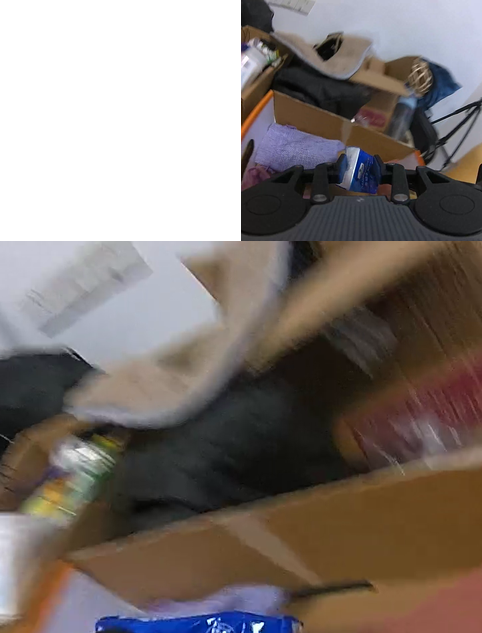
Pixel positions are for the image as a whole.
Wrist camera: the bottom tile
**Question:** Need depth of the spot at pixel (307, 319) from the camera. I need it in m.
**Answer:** 0.308 metres

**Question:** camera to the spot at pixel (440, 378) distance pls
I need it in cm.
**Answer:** 34.7 centimetres

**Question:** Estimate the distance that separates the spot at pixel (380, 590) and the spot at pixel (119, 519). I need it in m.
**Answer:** 0.225 metres

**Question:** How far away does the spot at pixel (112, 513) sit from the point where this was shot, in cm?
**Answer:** 40.9 centimetres

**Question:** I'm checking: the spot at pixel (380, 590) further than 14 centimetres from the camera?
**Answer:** Yes

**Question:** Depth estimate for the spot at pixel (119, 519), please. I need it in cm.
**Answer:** 39.1 centimetres

